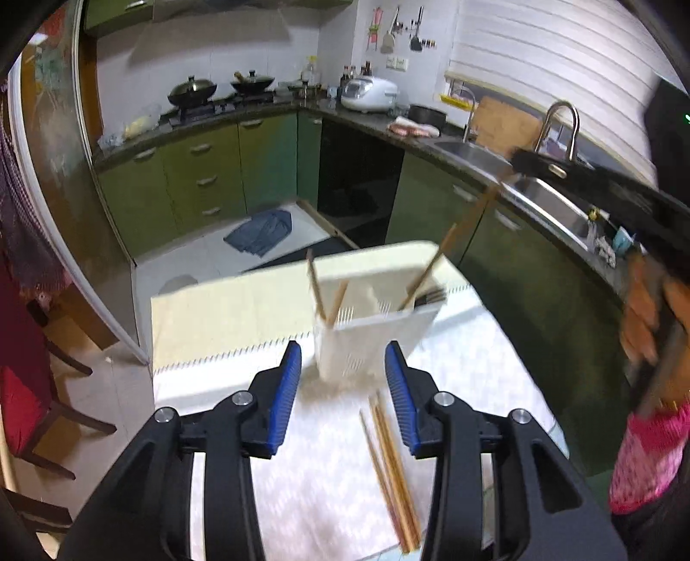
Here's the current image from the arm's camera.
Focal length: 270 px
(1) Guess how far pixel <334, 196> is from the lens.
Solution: 153.6 cm
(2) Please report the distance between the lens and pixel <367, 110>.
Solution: 123.0 cm
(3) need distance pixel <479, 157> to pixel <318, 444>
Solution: 117.4 cm
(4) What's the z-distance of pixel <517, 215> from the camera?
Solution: 69.4 cm
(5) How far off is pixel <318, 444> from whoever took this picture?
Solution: 30.0 cm
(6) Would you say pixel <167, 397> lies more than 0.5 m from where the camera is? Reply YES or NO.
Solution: NO
